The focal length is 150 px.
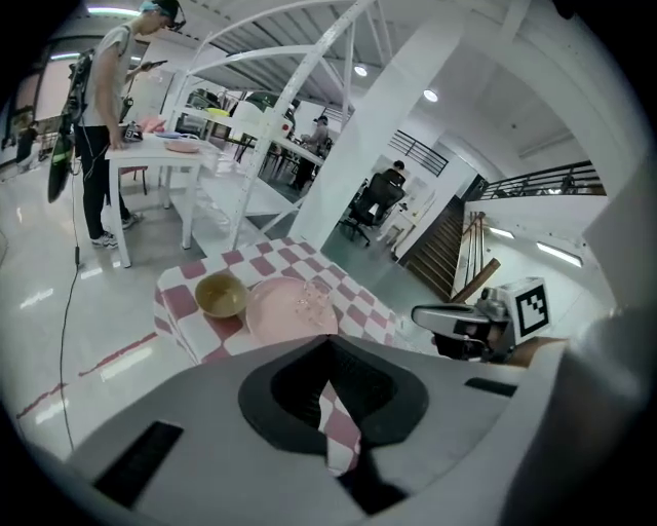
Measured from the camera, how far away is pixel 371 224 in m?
2.214

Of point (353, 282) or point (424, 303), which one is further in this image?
point (424, 303)

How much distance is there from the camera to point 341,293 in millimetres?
598

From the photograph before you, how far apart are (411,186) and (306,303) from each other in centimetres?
676.4

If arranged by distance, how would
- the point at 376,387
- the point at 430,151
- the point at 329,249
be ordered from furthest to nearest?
the point at 430,151, the point at 329,249, the point at 376,387

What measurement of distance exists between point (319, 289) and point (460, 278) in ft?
11.486

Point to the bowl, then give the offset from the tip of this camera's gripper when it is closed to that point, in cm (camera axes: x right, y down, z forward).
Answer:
(221, 296), offset (-26.4, 3.4, 22.2)

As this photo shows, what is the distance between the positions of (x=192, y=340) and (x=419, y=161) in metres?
7.468

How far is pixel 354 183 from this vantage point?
38.47 inches

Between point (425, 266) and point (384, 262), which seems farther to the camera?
point (425, 266)

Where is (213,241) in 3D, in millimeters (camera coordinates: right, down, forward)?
(-877, -147, 1045)

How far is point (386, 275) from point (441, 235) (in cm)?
264.9

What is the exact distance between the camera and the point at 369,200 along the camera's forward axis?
2.046 meters

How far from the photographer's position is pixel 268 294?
16.26 inches

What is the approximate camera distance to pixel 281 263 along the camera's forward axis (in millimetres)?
553

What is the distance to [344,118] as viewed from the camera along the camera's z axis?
74.6 centimetres

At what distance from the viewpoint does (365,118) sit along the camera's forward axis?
0.689 metres

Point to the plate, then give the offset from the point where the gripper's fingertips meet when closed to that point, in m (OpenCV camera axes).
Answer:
(279,311), offset (-0.132, 0.084, 0.285)

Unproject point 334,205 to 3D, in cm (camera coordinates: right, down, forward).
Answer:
(5.5, -36.9, 100.5)
